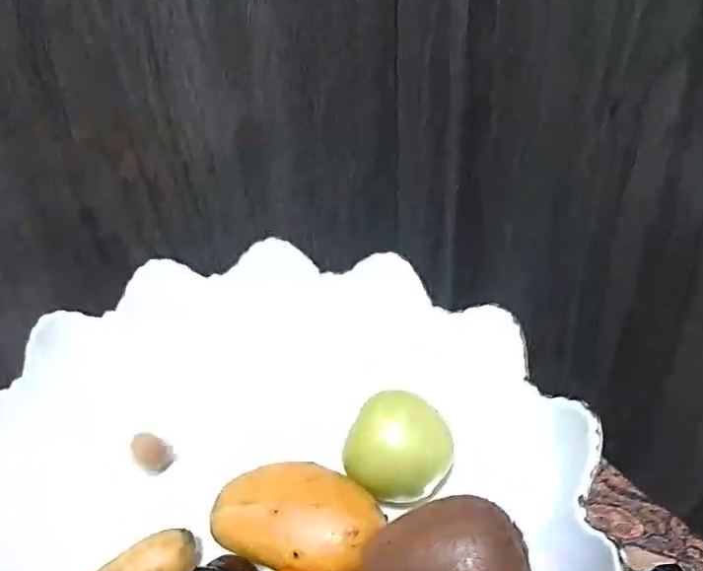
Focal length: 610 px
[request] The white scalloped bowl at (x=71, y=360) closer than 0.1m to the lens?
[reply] no
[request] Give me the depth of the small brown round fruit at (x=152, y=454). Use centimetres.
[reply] 27.1cm
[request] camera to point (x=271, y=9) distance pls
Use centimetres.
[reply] 32.0cm
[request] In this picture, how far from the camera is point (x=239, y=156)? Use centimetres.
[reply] 36.3cm
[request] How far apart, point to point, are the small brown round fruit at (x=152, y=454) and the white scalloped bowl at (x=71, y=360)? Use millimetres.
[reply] 64mm
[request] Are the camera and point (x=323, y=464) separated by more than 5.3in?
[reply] yes
